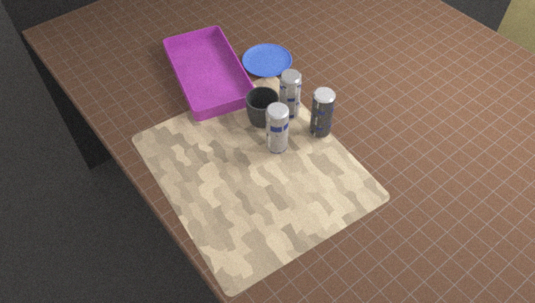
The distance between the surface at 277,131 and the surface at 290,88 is 4.8 inches.
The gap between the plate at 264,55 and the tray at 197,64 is 0.6 inches.
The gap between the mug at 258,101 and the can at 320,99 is 2.7 inches.
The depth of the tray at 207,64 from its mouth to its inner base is 1.4 inches.
